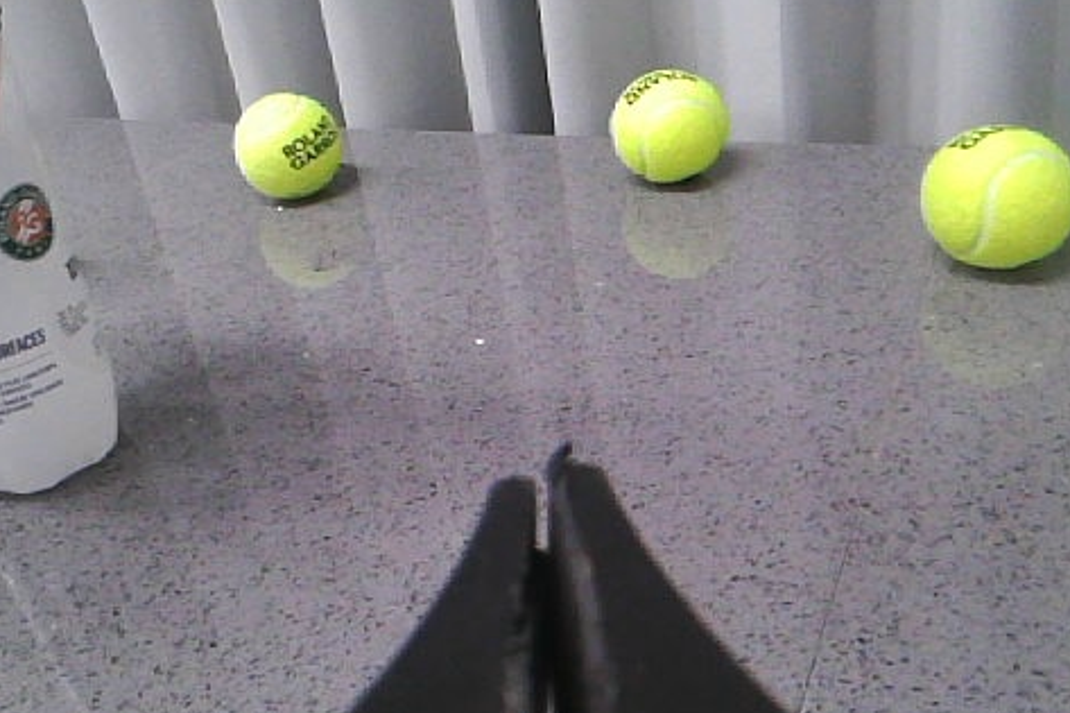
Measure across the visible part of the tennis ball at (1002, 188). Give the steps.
Actual size ≈ 6.4 cm
Opposite edges: (1002, 125), (1002, 268)
Size in the image = 268 − 125 = 143 px
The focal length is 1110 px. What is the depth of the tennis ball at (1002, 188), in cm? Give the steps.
Distance = focal length × actual size ÷ size in the image = 1110 × 6.4 ÷ 143 = 49.7 cm
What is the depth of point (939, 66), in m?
0.677
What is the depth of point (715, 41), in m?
0.724
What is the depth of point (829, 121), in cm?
72.2
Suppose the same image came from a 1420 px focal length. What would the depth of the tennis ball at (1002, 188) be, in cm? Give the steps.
Distance = focal length × actual size ÷ size in the image = 1420 × 6.4 ÷ 143 = 63.6 cm
